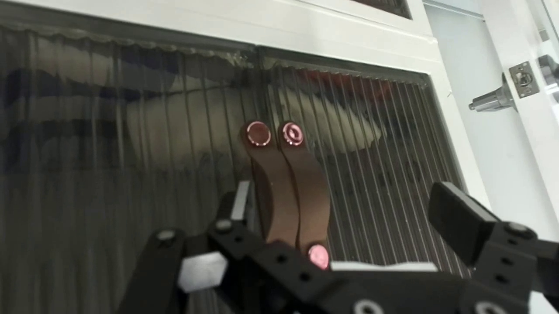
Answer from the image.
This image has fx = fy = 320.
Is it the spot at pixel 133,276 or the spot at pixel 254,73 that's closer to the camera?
The spot at pixel 133,276
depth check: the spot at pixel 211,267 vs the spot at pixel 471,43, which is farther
The spot at pixel 471,43
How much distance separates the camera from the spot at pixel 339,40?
0.270 m
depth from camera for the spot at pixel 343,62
0.269 m
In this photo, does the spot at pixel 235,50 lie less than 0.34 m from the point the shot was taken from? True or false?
True
